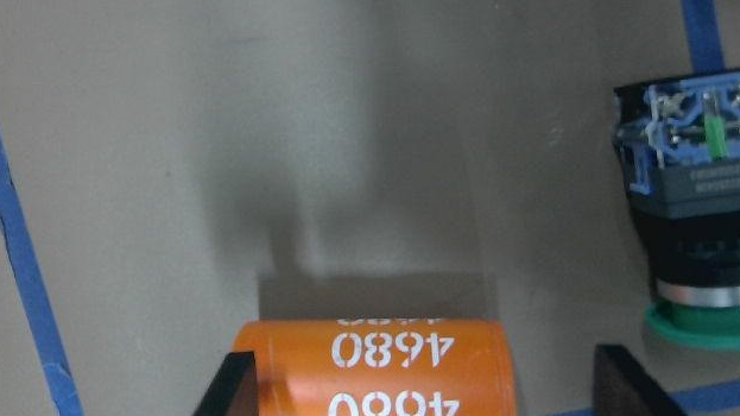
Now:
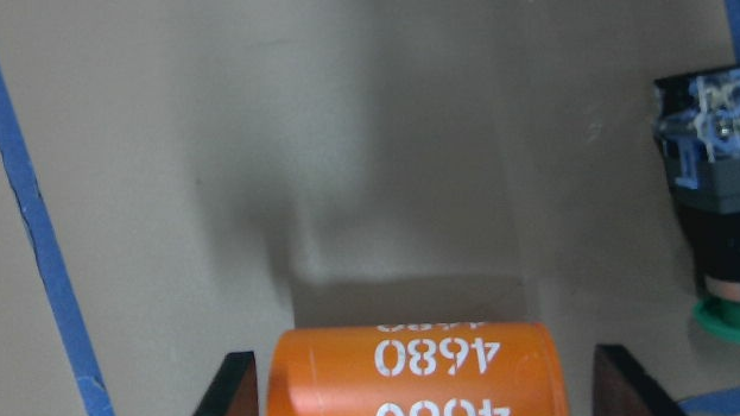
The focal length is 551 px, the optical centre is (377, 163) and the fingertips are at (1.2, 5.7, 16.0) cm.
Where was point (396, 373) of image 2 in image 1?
[351, 365]
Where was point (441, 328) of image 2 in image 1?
[399, 323]
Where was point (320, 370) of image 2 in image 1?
[277, 360]
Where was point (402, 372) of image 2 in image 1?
[357, 364]
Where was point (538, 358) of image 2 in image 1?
[490, 353]
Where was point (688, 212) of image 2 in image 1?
[642, 217]
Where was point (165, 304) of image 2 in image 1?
[133, 294]
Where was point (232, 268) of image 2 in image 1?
[200, 259]
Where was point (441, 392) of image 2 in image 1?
[394, 384]
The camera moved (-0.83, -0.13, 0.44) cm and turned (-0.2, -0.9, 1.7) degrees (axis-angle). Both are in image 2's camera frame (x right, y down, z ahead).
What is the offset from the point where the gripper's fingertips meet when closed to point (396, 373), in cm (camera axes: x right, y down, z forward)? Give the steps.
Same point in image 1: (351, 365)
Lens distortion: small
Corrected for the turn = (351, 365) rotated by (0.2, 0.9, -1.7) degrees = (366, 363)
Parallax in x = 366 - 396 = -30 px
Pixels from centre = 366 - 377 = -11 px
Depth = (focal length * move right - pixels from centre * move ahead) / parallax = (551 * (-0.83) - (-11) * 0.44) / (-30) = (-457.33 - (-4.84)) / (-30) = -452.49 / (-30) = 15.1 cm
Right of the camera = (x - centre x) * depth / focal length = (396 - 377) * 15.1 / 551 = 0.5 cm
Down from the camera = (y - centre y) * depth / focal length = (373 - 163) * 15.1 / 551 = 5.8 cm
From the fingertips = (right, down, depth) - fingertips = (0.5, 5.8, 15.1) - (1.2, 5.7, 16.0) = (-0.7, 0.1, -0.9) cm
Is that point where the fingertips would close? yes
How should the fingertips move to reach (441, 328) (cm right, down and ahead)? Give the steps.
Same point in image 1: (399, 323)
Lens distortion: small
Corrected for the turn = (399, 323) rotated by (0.2, 0.9, -1.7) degrees = (412, 320)
Parallax in x = 412 - 441 = -29 px
Pixels from centre = 412 - 377 = 35 px
Depth = (focal length * move right - pixels from centre * move ahead) / parallax = (551 * (-0.83) - 35 * 0.44) / (-29) = (-457.33 - 15.4) / (-29) = -472.73 / (-29) = 16.3 cm
Right of the camera = (x - centre x) * depth / focal length = (441 - 377) * 16.3 / 551 = 1.9 cm
Down from the camera = (y - centre y) * depth / focal length = (328 - 163) * 16.3 / 551 = 4.9 cm
From the fingertips = (right, down, depth) - fingertips = (1.9, 4.9, 16.3) - (1.2, 5.7, 16.0) = (0.7, -0.8, 0.3) cm
Is that point where the fingertips would close? yes
